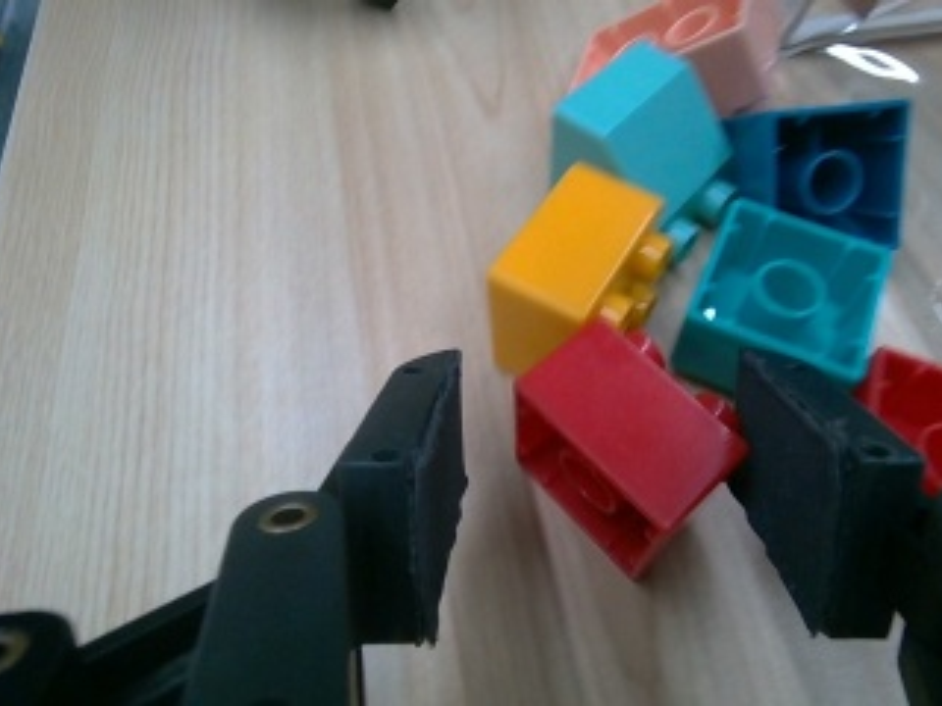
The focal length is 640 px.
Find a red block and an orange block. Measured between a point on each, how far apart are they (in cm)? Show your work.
Red block: at (622, 442), depth ~ 8.0 cm
Orange block: at (569, 266), depth ~ 10.9 cm
Gap in the image plane ~ 2.7 cm
Depth gap = 10.9 - 8.0 = 2.9 cm
Distance = sqrt(gap in the image plane**2 + depth gap**2) = sqrt(2.7**2 + 2.9**2) = 4.0 cm
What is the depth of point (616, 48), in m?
0.17
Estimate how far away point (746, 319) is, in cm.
12.2
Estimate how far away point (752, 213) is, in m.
0.13
